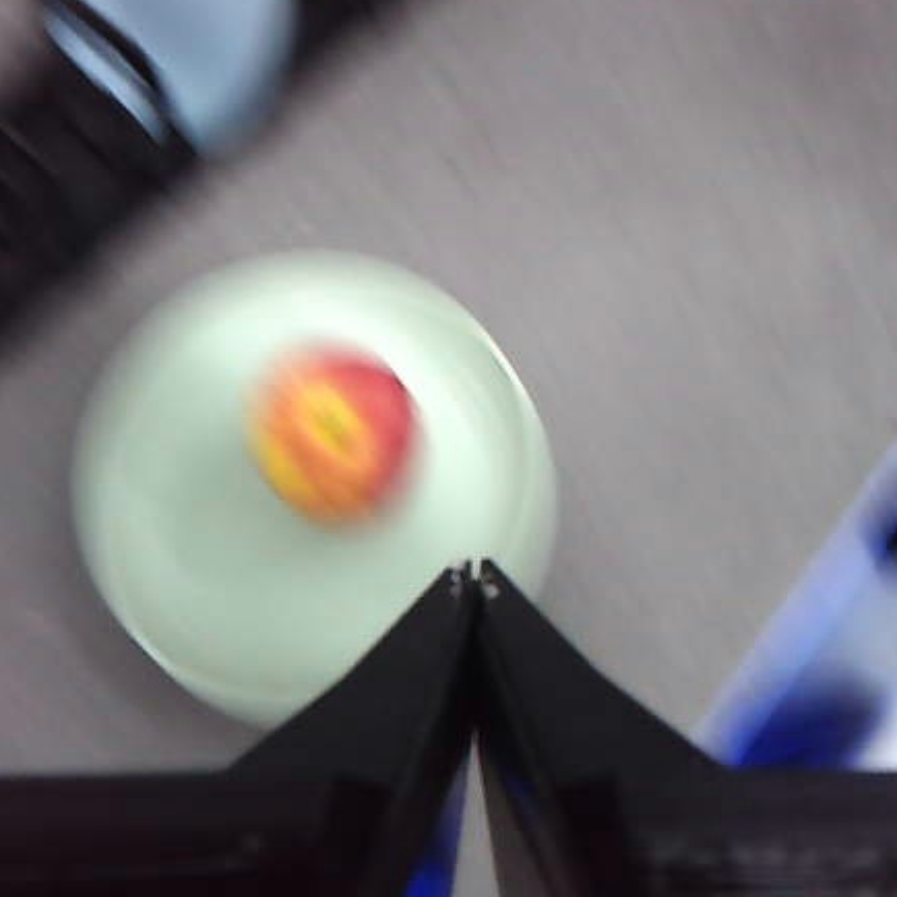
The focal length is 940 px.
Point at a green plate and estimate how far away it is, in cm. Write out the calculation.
Pixel: (257, 602)
Opposite edges: (93, 574), (509, 366)
Apparent size = √((509 − 93)² + (574 − 366)²) = 465 px
Real size ≈ 20.6 cm
Distance from the camera = focal length × real size / apparent size = 940 × 20.6 / 465 = 41.6 cm
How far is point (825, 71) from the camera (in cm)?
53.3
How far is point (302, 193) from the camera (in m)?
0.513
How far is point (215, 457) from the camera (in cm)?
44.8
